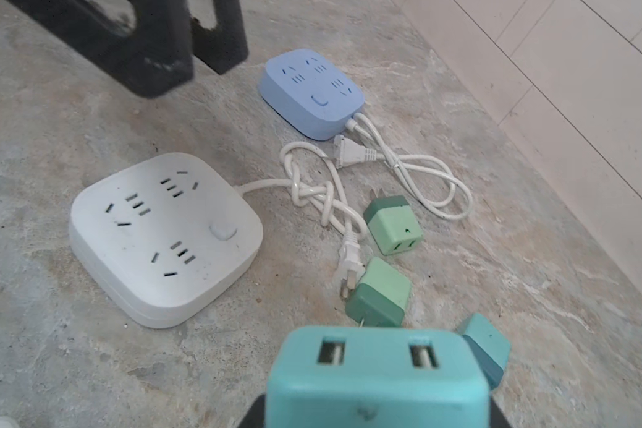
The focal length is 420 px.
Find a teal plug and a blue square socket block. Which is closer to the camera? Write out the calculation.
Teal plug: at (378, 399), depth: about 7.0 cm
Blue square socket block: at (304, 87), depth: about 43.1 cm
Compare the depths: 7.0 < 43.1
Answer: teal plug
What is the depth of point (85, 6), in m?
0.094
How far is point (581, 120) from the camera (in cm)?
62.0
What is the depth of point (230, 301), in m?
0.288
